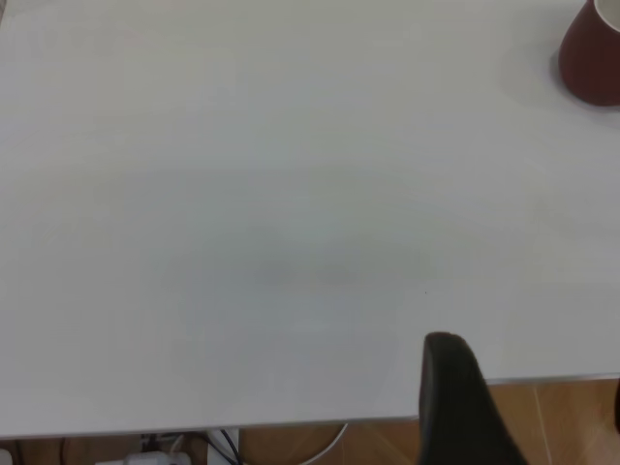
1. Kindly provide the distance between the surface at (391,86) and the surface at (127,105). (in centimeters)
24.9 cm.
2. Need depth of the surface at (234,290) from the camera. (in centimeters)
48.0 cm.
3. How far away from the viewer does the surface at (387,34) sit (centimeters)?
58.9 cm.
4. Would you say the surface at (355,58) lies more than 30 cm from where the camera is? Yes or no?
Yes.
